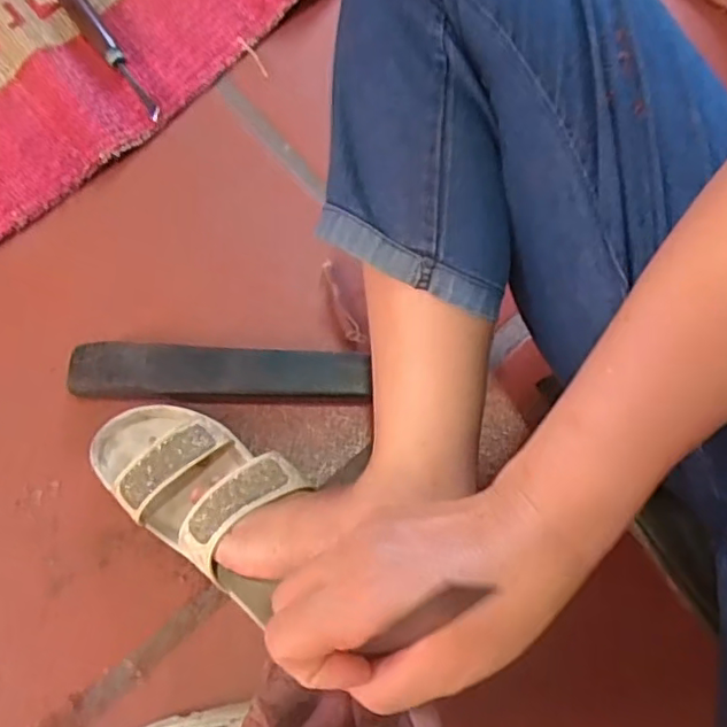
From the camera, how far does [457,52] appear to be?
0.35m

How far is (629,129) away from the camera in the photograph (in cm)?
34.6

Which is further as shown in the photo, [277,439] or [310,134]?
[310,134]

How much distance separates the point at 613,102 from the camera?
345mm

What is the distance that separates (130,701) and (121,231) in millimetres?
363

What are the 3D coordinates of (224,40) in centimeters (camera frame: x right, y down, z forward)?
(-12.6, -29.2, 62.5)

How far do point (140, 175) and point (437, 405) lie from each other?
0.35m

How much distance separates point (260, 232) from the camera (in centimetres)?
57.9

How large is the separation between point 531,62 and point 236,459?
330 millimetres

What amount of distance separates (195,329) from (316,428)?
131 millimetres

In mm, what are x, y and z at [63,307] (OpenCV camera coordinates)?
(-245, -46, 562)

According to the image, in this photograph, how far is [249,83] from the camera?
61.2 cm

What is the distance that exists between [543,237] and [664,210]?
0.200 feet

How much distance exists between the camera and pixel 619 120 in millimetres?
346

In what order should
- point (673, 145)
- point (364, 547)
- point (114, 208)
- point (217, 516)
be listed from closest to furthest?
point (364, 547) < point (673, 145) < point (217, 516) < point (114, 208)

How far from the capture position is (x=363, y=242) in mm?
391

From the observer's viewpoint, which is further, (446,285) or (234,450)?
(234,450)

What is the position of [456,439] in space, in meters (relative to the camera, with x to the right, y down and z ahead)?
(0.053, 0.043, 0.398)

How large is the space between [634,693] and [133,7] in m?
0.69

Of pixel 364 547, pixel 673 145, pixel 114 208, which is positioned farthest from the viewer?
pixel 114 208

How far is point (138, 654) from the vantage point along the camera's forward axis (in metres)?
0.50

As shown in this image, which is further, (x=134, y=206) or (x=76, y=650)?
(x=134, y=206)

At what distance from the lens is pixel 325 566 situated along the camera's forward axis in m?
0.28
